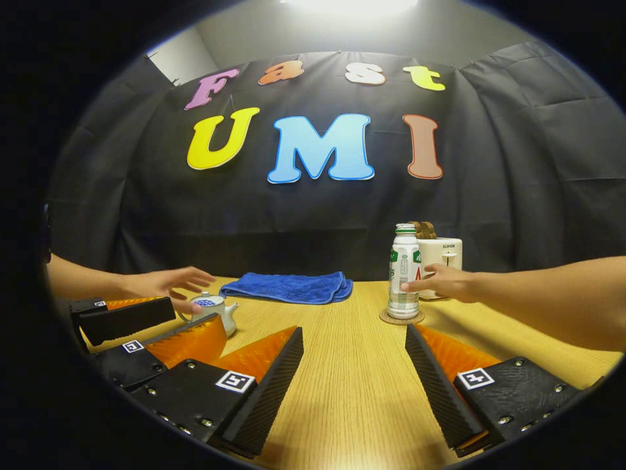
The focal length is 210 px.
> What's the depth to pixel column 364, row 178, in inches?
24.7 in
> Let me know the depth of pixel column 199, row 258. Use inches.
28.6 in
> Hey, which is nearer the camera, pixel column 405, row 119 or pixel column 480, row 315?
Pixel column 480, row 315
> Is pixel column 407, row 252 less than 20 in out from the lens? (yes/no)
Yes
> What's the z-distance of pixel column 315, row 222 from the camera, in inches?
25.6 in
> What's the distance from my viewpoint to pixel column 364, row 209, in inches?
25.0 in
